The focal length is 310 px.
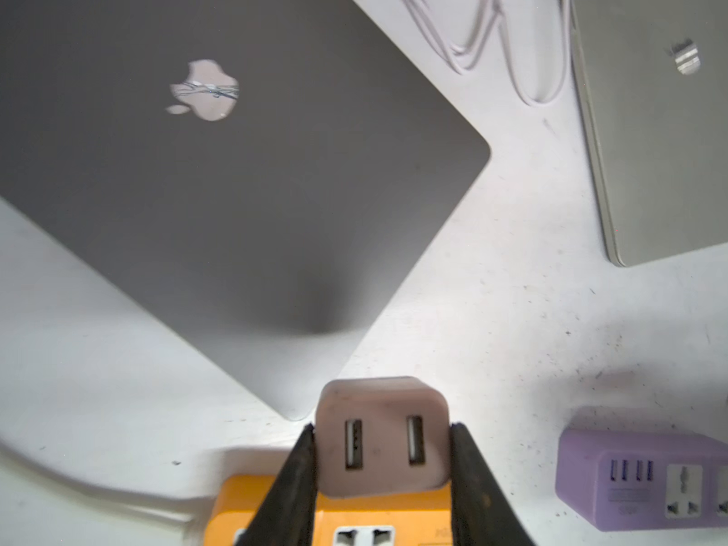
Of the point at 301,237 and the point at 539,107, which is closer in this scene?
the point at 301,237

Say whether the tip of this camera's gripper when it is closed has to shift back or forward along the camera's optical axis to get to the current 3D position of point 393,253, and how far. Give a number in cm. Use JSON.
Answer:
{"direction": "forward", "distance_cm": 9.9}

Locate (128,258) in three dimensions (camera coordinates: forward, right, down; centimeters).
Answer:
(16.8, -12.5, -0.8)

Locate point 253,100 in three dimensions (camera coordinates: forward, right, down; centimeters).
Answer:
(18.1, -6.5, -9.5)

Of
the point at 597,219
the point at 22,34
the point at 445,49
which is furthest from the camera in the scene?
the point at 597,219

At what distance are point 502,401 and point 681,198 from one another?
21.9 cm

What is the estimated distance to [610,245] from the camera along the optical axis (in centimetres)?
23.1

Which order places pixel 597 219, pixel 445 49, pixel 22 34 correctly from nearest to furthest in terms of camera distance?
pixel 22 34 < pixel 445 49 < pixel 597 219

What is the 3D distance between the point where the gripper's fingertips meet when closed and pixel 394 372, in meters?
0.109

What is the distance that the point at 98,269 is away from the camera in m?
0.166

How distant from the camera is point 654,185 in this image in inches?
9.30

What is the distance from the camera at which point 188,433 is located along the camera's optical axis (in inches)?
7.07

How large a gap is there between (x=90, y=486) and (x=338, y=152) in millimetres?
220

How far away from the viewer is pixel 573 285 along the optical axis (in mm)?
231

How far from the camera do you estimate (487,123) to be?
221mm

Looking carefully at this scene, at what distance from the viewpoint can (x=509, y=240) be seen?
0.728 feet

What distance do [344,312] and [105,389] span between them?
135 mm

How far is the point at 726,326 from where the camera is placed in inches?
10.28

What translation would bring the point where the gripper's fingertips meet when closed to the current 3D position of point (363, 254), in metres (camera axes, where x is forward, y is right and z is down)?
(0.095, -0.004, -0.060)

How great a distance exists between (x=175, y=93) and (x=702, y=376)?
0.444m

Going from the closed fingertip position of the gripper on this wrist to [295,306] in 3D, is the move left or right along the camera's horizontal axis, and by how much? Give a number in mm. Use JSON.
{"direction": "left", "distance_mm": 44}

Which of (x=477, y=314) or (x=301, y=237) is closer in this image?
(x=301, y=237)

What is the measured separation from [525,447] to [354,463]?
0.625ft

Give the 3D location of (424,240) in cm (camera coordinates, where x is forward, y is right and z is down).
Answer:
(19.9, 4.0, -2.0)

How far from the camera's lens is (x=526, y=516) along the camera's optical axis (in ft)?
0.718

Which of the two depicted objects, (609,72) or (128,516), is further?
(609,72)

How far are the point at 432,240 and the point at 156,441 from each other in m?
0.195
